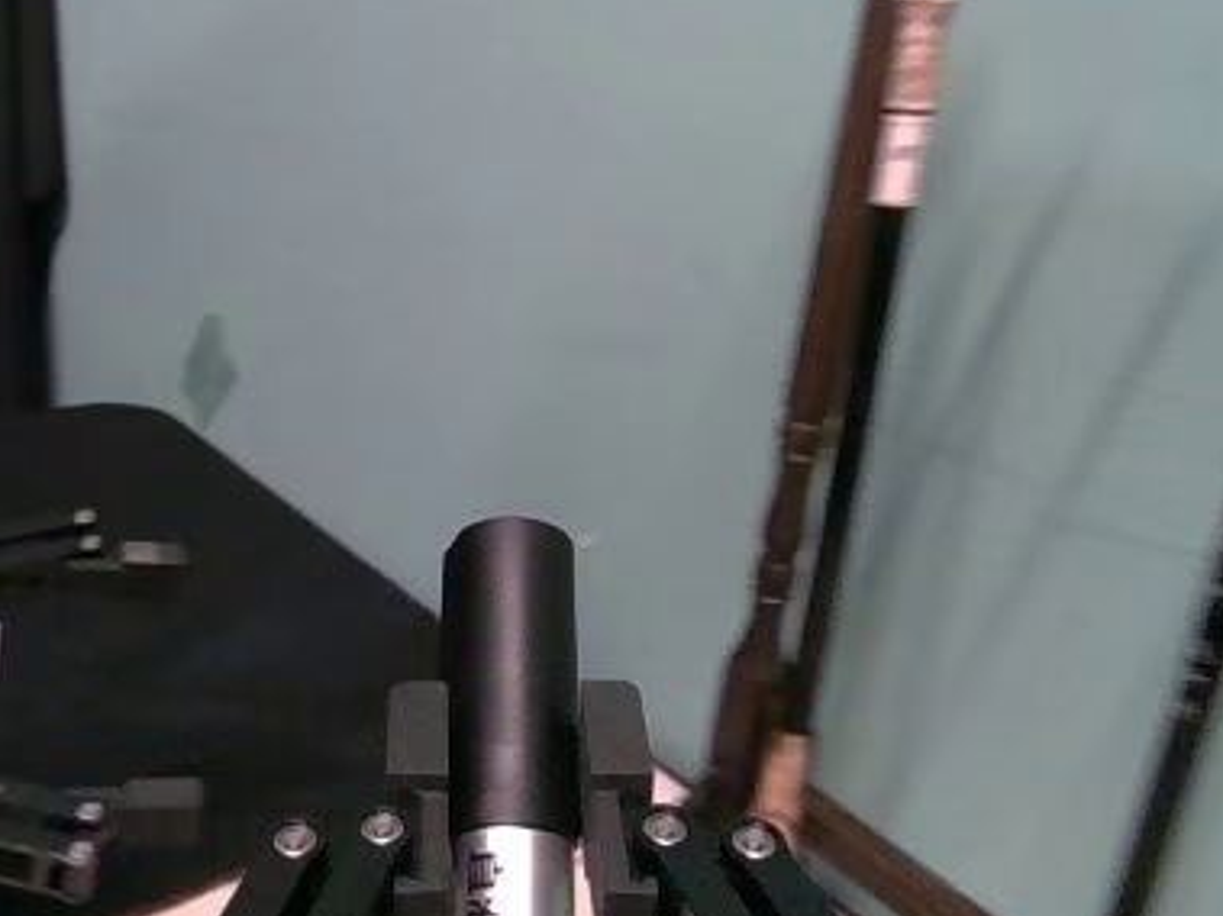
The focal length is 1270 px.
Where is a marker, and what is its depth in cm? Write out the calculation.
Location: (511, 656)
Edge pixels: (449, 750), (578, 746)
Size in pixels = sqrt((578 - 449)**2 + (750 - 746)**2) = 129 px
Physical size ~ 1.6 cm
Distance from the camera = focal length * physical size / size in pixels = 1270 * 1.6 / 129 = 15.8 cm
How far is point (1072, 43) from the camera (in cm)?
38.2
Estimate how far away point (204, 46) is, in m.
0.771
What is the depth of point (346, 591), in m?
0.610
